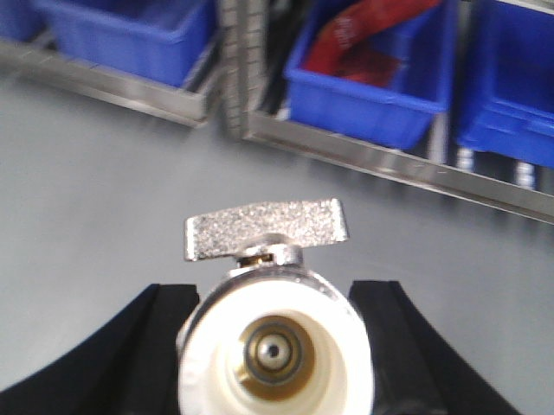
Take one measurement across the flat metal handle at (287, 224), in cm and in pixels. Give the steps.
True span ≈ 5.3 cm
Edge pixels: (185, 237), (344, 217)
Apparent span = √((344 - 185)² + (237 - 217)²) = 160 px
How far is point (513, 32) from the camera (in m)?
1.318
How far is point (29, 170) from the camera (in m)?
1.269
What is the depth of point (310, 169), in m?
1.341
